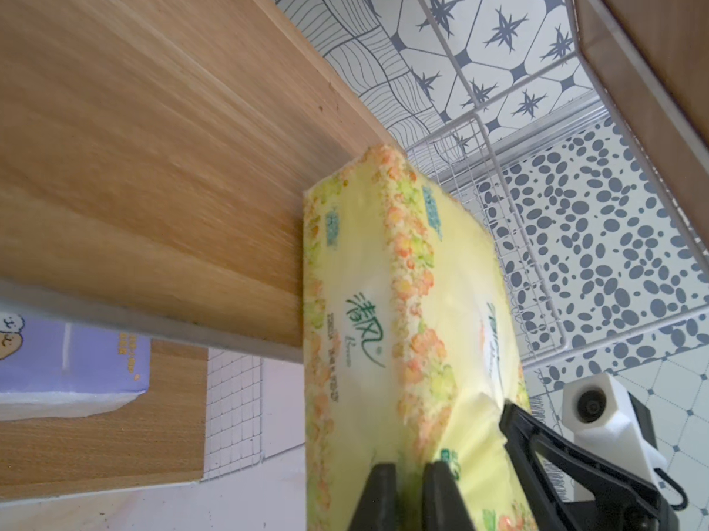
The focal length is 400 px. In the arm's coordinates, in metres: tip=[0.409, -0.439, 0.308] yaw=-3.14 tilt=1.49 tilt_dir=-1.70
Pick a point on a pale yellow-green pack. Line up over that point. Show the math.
Pale yellow-green pack: pixel (411, 352)
Where the gripper would land: (333, 510)
Gap right in the picture ~ -0.015 m (as if seen from straight overhead; perspective puts the point's pixel right of the landing spot)
Gap up in the picture ~ 0.023 m
Picture right, in the arm's axes = (cos(yaw), sin(yaw)) = (cos(-3.14), sin(-3.14)) = (-1.000, -0.002)
Picture up, in the arm's axes = (-sin(yaw), cos(yaw)) = (0.002, -1.000)
Move = gap right * picture right + gap up * picture up = -0.015 * (-1.000, -0.002) + 0.023 * (0.002, -1.000) = (0.015, -0.023) m
Goal = tip + move = (0.409, -0.439) + (0.015, -0.023) = (0.424, -0.462) m
Length of the move = sqrt(0.015**2 + (-0.023)**2) = 0.027 m
Lined up already (within 0.02 m)? 0.027 >= 0.02, so no
